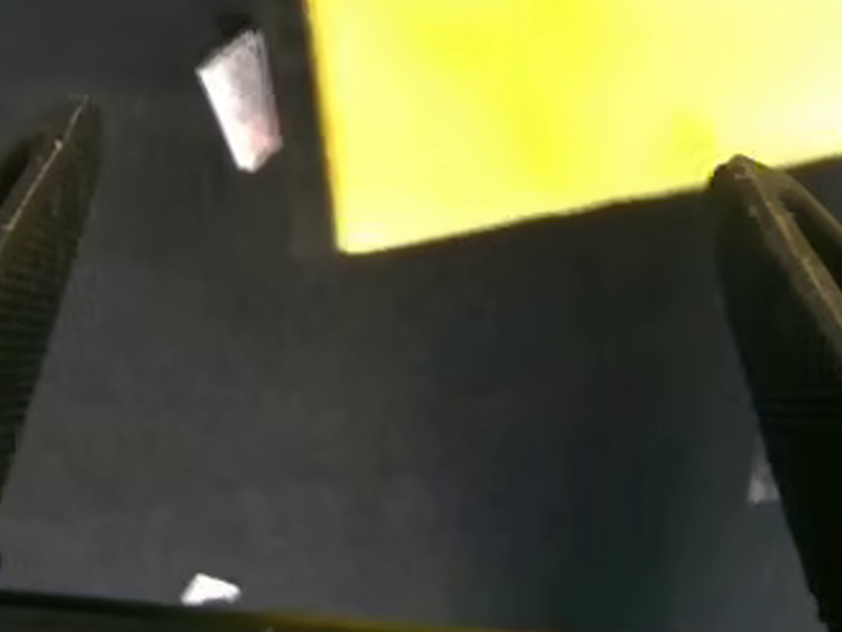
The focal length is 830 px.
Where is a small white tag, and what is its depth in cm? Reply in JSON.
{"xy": [241, 98], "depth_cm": 16.7}
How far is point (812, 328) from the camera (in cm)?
9.3
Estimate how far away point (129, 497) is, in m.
0.211
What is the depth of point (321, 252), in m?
0.186
